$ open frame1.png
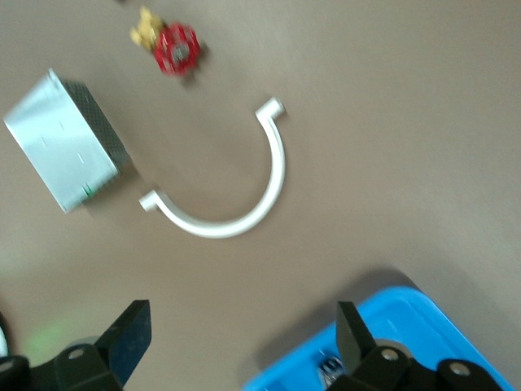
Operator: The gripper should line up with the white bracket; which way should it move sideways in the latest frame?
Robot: Left.
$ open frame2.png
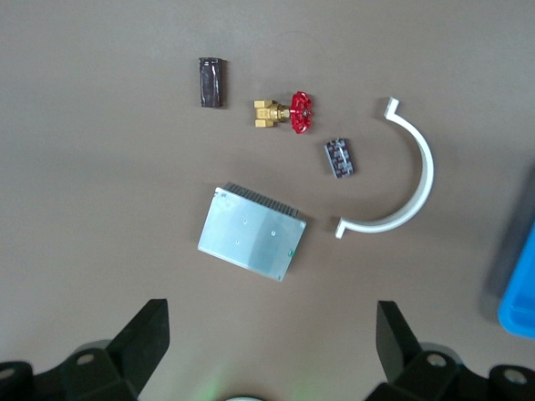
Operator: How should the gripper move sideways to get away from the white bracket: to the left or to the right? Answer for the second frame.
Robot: Left.
